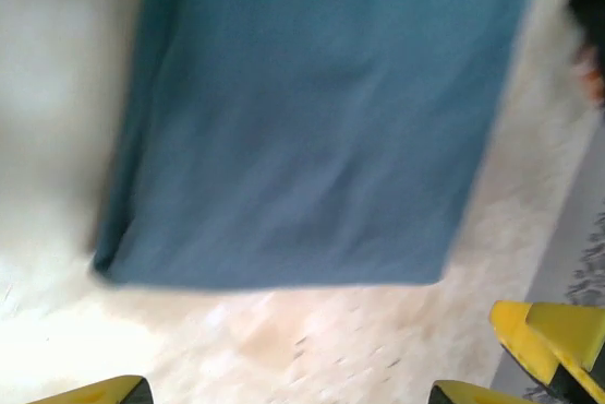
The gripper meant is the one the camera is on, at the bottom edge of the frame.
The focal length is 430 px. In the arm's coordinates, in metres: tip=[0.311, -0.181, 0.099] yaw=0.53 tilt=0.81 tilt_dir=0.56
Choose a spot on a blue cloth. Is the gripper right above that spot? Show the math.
Blue cloth: at (311, 116)
Spot straight below the gripper: (116, 274)
Gap right in the picture: about 0.085 m
Gap up in the picture: about 0.044 m
Picture right, in the arm's axes = (cos(yaw), sin(yaw)) = (cos(0.53), sin(0.53)) = (0.863, 0.506)
Picture up, in the arm's axes = (-sin(yaw), cos(yaw)) = (-0.506, 0.863)
Move = gap right * picture right + gap up * picture up = 0.085 * (0.863, 0.506) + 0.044 * (-0.506, 0.863) = (0.051, 0.081) m
Goal = tip + move = (0.311, -0.181) + (0.051, 0.081) = (0.362, -0.100) m
Distance to move = sqrt(0.051^2 + 0.081^2) = 0.096 m
Lined up (within 0.02 m)? 0.096 >= 0.02, so no
